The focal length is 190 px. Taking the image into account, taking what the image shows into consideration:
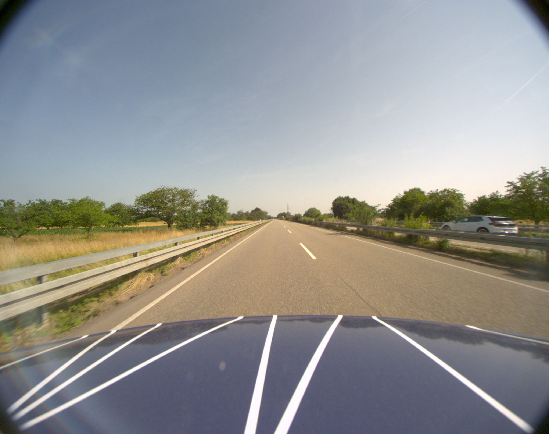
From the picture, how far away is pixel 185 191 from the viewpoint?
1426 inches

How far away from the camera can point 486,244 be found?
6.30 meters

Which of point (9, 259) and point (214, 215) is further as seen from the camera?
point (214, 215)

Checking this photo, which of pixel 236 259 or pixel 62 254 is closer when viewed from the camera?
pixel 236 259

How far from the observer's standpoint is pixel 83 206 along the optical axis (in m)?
23.8

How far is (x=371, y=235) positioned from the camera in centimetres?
1398

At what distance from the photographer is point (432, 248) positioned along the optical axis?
8.31 meters

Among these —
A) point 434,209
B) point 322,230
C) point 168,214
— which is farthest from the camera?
point 168,214

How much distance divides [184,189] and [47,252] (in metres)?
33.2

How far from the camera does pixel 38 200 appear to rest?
4842cm

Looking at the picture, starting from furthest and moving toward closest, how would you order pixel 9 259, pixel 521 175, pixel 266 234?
pixel 521 175 → pixel 266 234 → pixel 9 259

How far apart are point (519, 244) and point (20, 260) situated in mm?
20687

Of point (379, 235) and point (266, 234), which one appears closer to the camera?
point (379, 235)

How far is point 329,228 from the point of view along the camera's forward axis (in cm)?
2466

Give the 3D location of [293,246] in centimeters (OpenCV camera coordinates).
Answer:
(98, 153, 1071)

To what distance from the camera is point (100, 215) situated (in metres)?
25.0

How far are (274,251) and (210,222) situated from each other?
97.7 feet

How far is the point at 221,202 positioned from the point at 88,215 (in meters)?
18.7

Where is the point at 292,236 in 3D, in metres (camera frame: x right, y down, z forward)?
(1.47, 1.46, 16.42)

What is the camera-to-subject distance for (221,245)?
12.3 m

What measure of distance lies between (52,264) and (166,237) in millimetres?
12345

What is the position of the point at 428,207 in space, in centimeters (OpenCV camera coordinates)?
(2636, -196, 3316)

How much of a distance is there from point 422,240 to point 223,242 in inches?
435
